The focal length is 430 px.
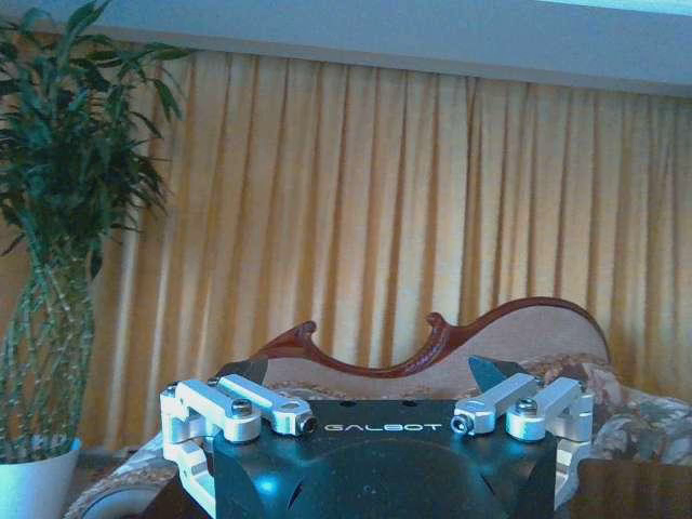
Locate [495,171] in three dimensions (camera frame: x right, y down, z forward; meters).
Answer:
(0.869, -0.547, 2.504)

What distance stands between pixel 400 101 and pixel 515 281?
1.252m

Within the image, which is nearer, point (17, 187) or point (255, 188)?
point (17, 187)

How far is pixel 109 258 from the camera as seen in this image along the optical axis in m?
2.330

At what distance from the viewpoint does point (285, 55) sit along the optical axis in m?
2.417

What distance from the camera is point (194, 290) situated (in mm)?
2376

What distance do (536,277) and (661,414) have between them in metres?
1.112

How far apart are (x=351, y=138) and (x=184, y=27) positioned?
1.024 metres

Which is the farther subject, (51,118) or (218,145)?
(218,145)

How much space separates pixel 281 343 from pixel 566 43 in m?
1.925

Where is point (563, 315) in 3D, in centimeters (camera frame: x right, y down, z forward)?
(96.1, 22.8, 188.9)

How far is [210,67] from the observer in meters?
2.436

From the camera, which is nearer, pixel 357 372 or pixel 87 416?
pixel 357 372

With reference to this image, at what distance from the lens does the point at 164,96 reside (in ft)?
6.483

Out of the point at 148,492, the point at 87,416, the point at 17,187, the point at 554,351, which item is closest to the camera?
the point at 148,492

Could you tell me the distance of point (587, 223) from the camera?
252.0 cm

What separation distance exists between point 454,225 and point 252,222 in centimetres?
114.5

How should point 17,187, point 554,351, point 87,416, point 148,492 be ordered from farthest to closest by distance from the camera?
point 87,416 → point 554,351 → point 17,187 → point 148,492

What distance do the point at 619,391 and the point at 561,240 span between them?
3.688 feet

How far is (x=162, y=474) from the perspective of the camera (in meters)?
0.956

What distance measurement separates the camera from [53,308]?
5.357 ft

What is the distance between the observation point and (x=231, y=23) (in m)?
2.071

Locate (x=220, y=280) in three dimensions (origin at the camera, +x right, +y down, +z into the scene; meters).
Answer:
(-0.718, 0.092, 2.384)
